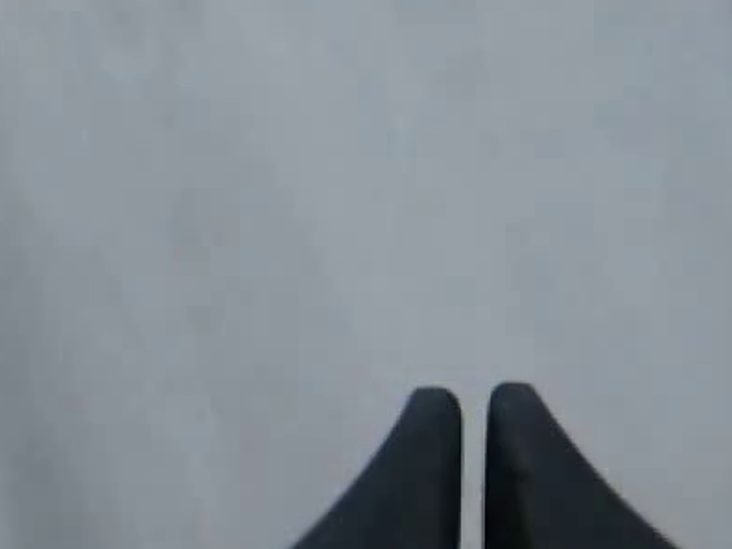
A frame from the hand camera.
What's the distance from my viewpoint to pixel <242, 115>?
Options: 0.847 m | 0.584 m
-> 0.584 m
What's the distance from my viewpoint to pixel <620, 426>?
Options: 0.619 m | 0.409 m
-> 0.619 m
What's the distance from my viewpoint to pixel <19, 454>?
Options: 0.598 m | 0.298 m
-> 0.598 m
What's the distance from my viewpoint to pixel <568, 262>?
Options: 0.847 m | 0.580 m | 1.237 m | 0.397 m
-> 0.580 m
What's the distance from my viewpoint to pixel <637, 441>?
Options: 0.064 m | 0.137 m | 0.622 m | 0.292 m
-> 0.622 m
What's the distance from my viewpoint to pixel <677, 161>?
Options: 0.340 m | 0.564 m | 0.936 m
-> 0.564 m
